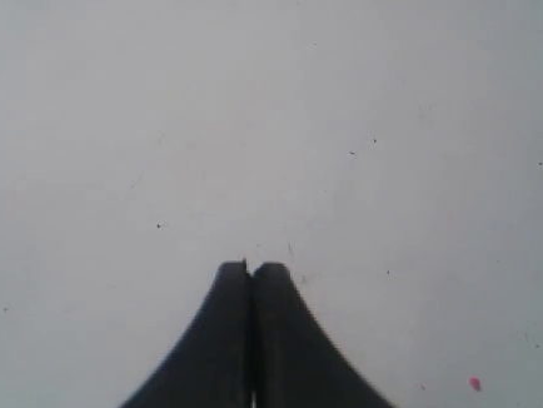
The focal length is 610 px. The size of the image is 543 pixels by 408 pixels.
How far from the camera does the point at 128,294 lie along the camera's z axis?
0.931 ft

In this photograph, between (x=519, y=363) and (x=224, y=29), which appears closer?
(x=519, y=363)

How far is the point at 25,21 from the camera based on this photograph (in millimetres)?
441

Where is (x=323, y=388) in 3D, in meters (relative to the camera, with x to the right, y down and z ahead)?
(0.006, 0.022, 0.078)

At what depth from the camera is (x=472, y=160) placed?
0.330 meters

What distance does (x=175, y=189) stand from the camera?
0.324 metres

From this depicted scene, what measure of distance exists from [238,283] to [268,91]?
28.0 centimetres

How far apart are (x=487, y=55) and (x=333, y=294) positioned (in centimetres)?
20.4

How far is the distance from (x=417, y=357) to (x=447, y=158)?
0.384 ft

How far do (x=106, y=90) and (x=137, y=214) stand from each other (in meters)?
0.109

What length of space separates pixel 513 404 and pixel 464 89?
0.190m

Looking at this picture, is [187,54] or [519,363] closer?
[519,363]

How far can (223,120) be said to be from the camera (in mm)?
359

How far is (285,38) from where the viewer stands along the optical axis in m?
0.412

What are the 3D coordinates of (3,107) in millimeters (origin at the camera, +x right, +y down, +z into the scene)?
(-168, -60, 376)

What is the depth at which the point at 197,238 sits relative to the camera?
30.3 centimetres

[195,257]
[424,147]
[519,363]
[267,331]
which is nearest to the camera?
[267,331]

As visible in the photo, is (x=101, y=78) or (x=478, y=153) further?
(x=101, y=78)

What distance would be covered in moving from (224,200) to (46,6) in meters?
0.249

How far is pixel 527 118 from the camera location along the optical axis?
1.147 ft

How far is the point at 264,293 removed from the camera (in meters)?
0.103

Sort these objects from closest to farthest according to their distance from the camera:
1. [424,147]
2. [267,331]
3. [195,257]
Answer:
[267,331] → [195,257] → [424,147]

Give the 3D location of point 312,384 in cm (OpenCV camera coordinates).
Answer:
(0.5, 2.2, 7.8)
